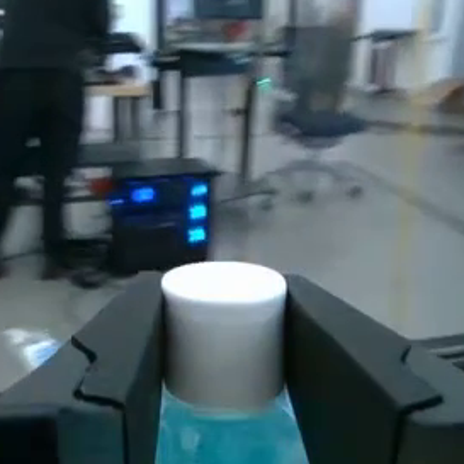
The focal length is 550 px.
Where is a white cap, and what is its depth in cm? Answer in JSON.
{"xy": [225, 296], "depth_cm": 9.2}
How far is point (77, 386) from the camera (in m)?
0.06
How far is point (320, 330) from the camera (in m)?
0.08
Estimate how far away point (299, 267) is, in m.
2.60
